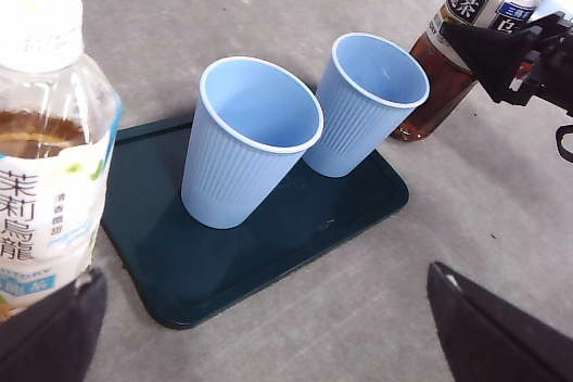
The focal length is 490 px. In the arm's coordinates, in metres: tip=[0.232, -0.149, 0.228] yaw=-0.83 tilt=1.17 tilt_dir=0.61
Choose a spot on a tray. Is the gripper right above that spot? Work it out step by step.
Tray: pixel (191, 269)
Where the gripper would land: below the image
Error right in the image ≈ 0.001 m
Error up in the image ≈ 0.126 m
Image right, in the arm's axes = (cos(yaw), sin(yaw)) = (cos(-0.83), sin(-0.83)) = (0.675, -0.738)
Image up, in the arm's axes = (-sin(yaw), cos(yaw)) = (0.738, 0.675)
Move = error right * image right + error up * image up = 0.001 * (0.675, -0.738) + 0.126 * (0.738, 0.675) = (0.094, 0.084) m
Goal = tip + move = (0.232, -0.149) + (0.094, 0.084) = (0.326, -0.065) m
Distance to move = sqrt(0.094^2 + 0.084^2) = 0.126 m
Lined up (within 0.02 m)? 0.126 >= 0.02, so no
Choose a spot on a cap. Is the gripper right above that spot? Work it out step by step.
Cap: pixel (27, 11)
Where the gripper would land: below the image
Error right in the image ≈ -0.079 m
Error up in the image ≈ 0.068 m
Image right, in the arm's axes = (cos(yaw), sin(yaw)) = (cos(-0.83), sin(-0.83)) = (0.675, -0.738)
Image up, in the arm's axes = (-sin(yaw), cos(yaw)) = (0.738, 0.675)
Move = error right * image right + error up * image up = -0.079 * (0.675, -0.738) + 0.068 * (0.738, 0.675) = (-0.003, 0.104) m
Goal = tip + move = (0.232, -0.149) + (-0.003, 0.104) = (0.229, -0.045) m
Distance to move = sqrt((-0.003)^2 + 0.104^2) = 0.104 m
Lined up (within 0.02 m)? 0.104 >= 0.02, so no
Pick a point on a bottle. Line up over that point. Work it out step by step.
Bottle: pixel (25, 111)
Where the gripper would land: below the image
Error right in the image ≈ -0.079 m
Error up in the image ≈ 0.060 m
Image right, in the arm's axes = (cos(yaw), sin(yaw)) = (cos(-0.83), sin(-0.83)) = (0.675, -0.738)
Image up, in the arm's axes = (-sin(yaw), cos(yaw)) = (0.738, 0.675)
Move = error right * image right + error up * image up = -0.079 * (0.675, -0.738) + 0.060 * (0.738, 0.675) = (-0.009, 0.099) m
Goal = tip + move = (0.232, -0.149) + (-0.009, 0.099) = (0.223, -0.050) m
Distance to move = sqrt((-0.009)^2 + 0.099^2) = 0.099 m
Lined up to begin with (within 0.02 m)? 0.099 >= 0.02, so no
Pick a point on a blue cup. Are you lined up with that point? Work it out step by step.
Blue cup: pixel (258, 117)
Where the gripper would land: below the image
Error right in the image ≈ 0.029 m
Error up in the image ≈ 0.216 m
Image right, in the arm's axes = (cos(yaw), sin(yaw)) = (cos(-0.83), sin(-0.83)) = (0.675, -0.738)
Image up, in the arm's axes = (-sin(yaw), cos(yaw)) = (0.738, 0.675)
Move = error right * image right + error up * image up = 0.029 * (0.675, -0.738) + 0.216 * (0.738, 0.675) = (0.179, 0.124) m
Goal = tip + move = (0.232, -0.149) + (0.179, 0.124) = (0.411, -0.025) m
Distance to move = sqrt(0.179^2 + 0.124^2) = 0.218 m
Lined up (within 0.02 m)? 0.218 >= 0.02, so no
